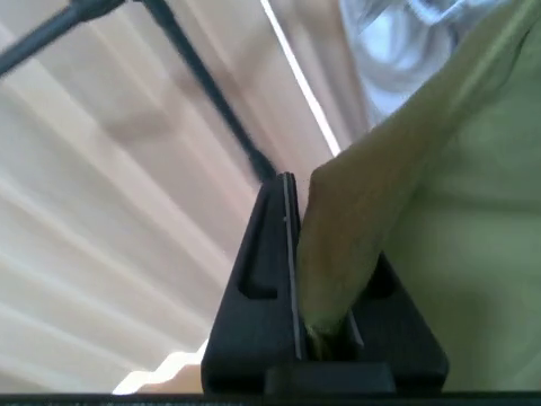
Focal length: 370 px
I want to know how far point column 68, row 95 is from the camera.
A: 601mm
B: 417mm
A
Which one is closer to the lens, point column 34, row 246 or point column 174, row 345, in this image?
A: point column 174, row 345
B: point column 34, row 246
B
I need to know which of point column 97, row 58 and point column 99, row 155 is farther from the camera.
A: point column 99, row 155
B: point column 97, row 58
A
